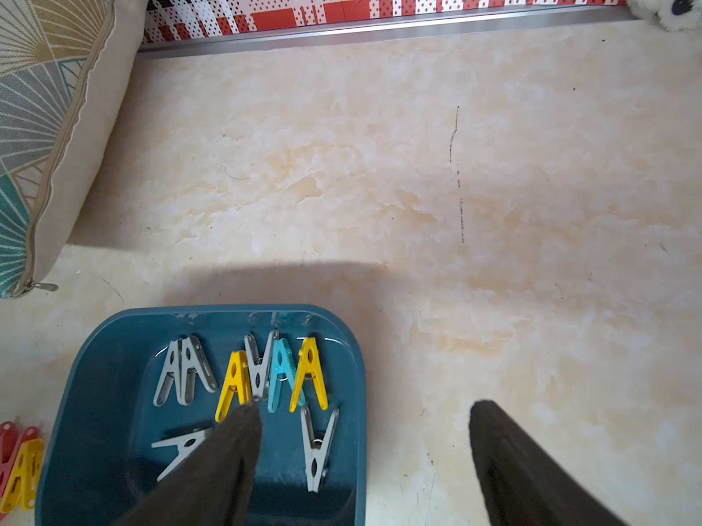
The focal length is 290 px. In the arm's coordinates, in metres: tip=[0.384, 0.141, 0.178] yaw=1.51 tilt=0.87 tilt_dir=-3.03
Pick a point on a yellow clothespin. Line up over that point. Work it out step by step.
Yellow clothespin: pixel (310, 358)
Where the gripper would land: (398, 404)
Offset right in the picture ≈ -0.075 m
Offset up in the picture ≈ 0.033 m
Picture right, in the arm's axes = (cos(yaw), sin(yaw)) = (cos(1.51), sin(1.51)) = (0.061, 0.998)
Picture up, in the arm's axes = (-sin(yaw), cos(yaw)) = (-0.998, 0.061)
Move = offset right × picture right + offset up × picture up = -0.075 × (0.061, 0.998) + 0.033 × (-0.998, 0.061) = (-0.038, -0.073) m
Target = tip + move = (0.384, 0.141) + (-0.038, -0.073) = (0.346, 0.068) m
Length of the move = √((-0.038)² + (-0.073)²) = 0.082 m
Already lined up (within 0.02 m)? 0.082 ≥ 0.02, so no
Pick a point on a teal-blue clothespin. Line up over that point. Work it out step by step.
Teal-blue clothespin: pixel (284, 371)
Where the gripper would land: (398, 404)
Offset right in the picture ≈ -0.099 m
Offset up in the picture ≈ 0.024 m
Picture right, in the arm's axes = (cos(yaw), sin(yaw)) = (cos(1.51), sin(1.51)) = (0.061, 0.998)
Picture up, in the arm's axes = (-sin(yaw), cos(yaw)) = (-0.998, 0.061)
Move = offset right × picture right + offset up × picture up = -0.099 × (0.061, 0.998) + 0.024 × (-0.998, 0.061) = (-0.030, -0.097) m
Target = tip + move = (0.384, 0.141) + (-0.030, -0.097) = (0.354, 0.044) m
Length of the move = √((-0.030)² + (-0.097)²) = 0.102 m
Already lined up (within 0.02 m)? 0.102 ≥ 0.02, so no
